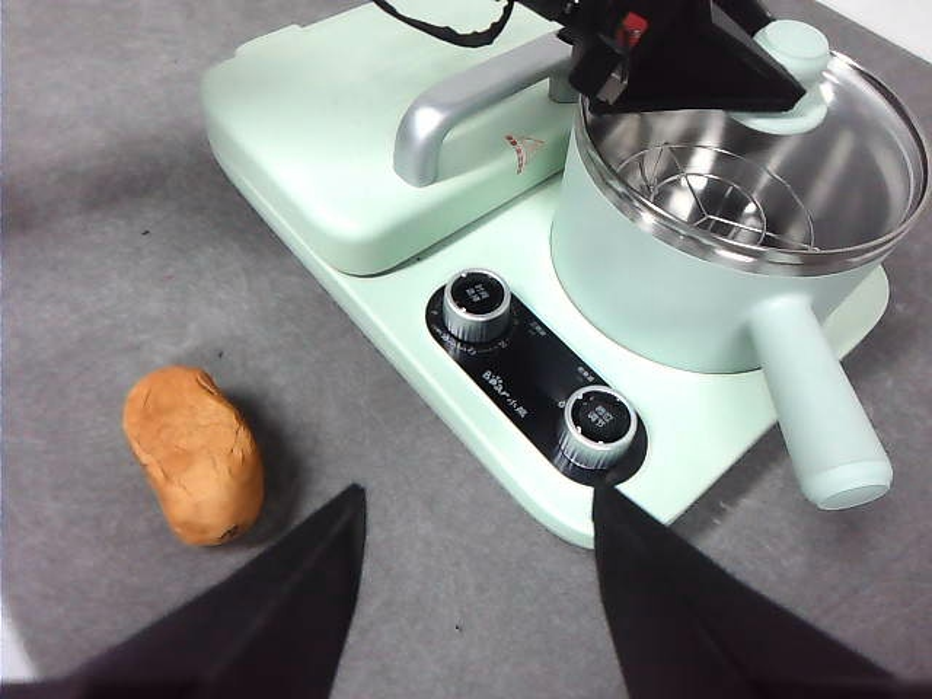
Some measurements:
Input: Is the robot's tool lined up with the steamer at pixel [656, 291], allowing 2 inches of error? (yes/no)
Output: no
Input: Which way is the potato at pixel [194, 453], left or right of the gripper jaws?
Output: left
Input: How far does the arm still need to advance before the fingertips are even with the potato at pixel [194, 453]? Round it. Say it as you would aloud.
Output: six inches
Input: Could you estimate how far the steamer at pixel [656, 291] is from the camera? Round it. Say it as you would aloud.
Output: twelve inches
